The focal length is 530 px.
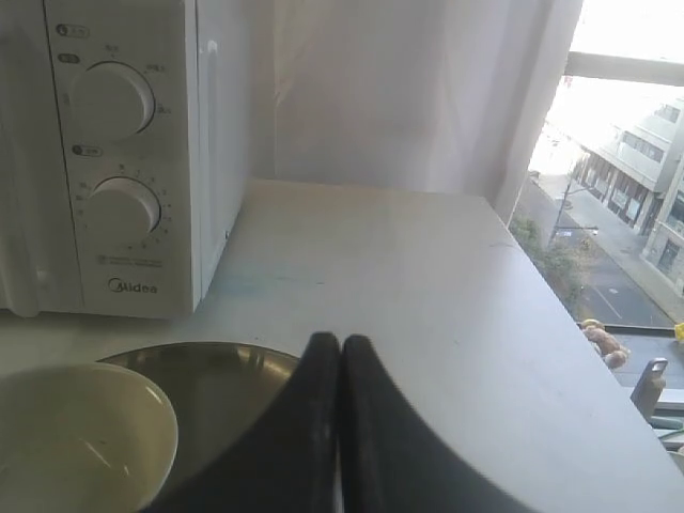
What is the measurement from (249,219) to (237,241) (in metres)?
0.05

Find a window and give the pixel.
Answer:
(625, 192)

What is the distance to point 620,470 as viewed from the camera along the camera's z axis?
298mm

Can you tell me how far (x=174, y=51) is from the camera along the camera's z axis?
302 millimetres

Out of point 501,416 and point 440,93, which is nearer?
point 501,416

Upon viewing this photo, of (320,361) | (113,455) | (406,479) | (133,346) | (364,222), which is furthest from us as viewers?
(364,222)

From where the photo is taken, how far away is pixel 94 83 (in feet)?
0.98

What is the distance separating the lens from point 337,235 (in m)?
0.56

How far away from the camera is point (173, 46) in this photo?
301 millimetres

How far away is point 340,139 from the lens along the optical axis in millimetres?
727

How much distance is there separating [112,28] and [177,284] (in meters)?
0.17

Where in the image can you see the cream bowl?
(75, 438)

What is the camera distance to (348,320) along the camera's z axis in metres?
0.42

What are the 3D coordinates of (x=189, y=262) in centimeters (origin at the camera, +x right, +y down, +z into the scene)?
(-10.4, 2.0, 36.4)

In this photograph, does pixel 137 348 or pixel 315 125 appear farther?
pixel 315 125

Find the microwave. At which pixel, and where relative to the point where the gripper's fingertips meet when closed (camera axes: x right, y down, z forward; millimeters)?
(129, 214), offset (-133, -44, 215)

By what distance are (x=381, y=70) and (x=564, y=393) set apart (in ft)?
1.55

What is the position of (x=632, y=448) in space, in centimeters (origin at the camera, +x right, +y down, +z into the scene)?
(17.2, 12.7, 31.4)

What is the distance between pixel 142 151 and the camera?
324 millimetres

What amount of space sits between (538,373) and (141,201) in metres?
0.29
